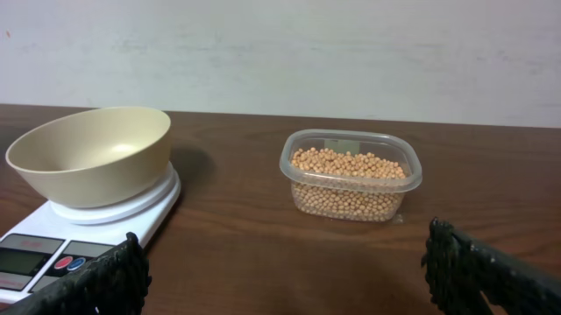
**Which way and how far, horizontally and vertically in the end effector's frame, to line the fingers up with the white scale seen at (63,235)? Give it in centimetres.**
left: 23.1 centimetres / down: 13.2 centimetres

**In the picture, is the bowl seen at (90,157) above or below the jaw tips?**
above

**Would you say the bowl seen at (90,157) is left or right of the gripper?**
left

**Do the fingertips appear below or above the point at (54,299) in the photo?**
above

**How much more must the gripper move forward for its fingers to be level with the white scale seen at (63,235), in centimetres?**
16.5 centimetres

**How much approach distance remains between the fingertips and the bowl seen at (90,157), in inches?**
11.0 inches

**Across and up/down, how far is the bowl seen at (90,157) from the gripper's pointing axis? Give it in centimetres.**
left: 25.9 centimetres / down: 9.3 centimetres

